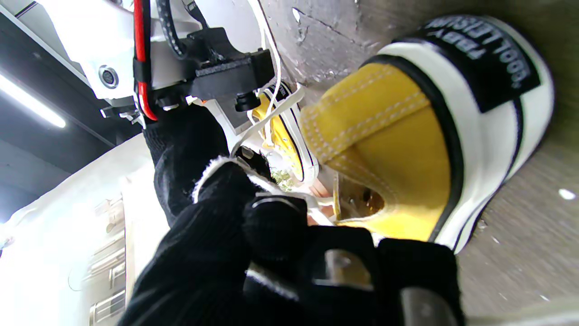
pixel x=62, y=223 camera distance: 0.744 m
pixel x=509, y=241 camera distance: 0.127 m
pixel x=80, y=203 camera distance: 0.758 m
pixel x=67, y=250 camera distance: 0.685 m
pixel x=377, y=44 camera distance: 0.132 m
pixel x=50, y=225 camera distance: 0.754 m
